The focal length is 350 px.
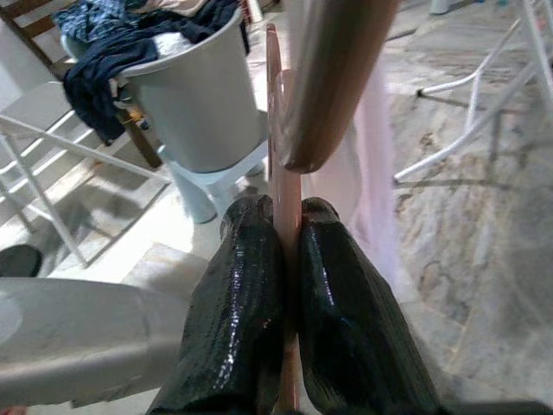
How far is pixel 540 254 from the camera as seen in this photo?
815 millimetres

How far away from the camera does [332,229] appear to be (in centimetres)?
7.1

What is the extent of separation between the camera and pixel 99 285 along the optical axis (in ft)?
1.032

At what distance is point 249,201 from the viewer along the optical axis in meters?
0.087

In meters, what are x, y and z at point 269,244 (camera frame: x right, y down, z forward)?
(-0.002, 0.008, 0.070)

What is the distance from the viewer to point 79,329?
263mm

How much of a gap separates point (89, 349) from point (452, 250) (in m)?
0.843

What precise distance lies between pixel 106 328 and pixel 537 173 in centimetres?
109.5

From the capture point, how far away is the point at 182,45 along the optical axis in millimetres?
658

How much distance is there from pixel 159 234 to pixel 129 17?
2.237 ft

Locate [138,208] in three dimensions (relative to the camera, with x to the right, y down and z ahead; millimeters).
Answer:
(-512, 20, 1294)

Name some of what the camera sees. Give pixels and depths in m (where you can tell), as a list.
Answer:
- pink bar (283,216): 0.076 m
- grey laundry bucket (186,95)

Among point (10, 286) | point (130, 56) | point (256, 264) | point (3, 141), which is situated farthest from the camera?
point (3, 141)

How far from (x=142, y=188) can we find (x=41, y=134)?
1.313ft

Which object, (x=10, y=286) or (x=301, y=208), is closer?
(x=301, y=208)

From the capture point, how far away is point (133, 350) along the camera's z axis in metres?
0.295

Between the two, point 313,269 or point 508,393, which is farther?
point 508,393

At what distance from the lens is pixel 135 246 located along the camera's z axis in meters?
1.170
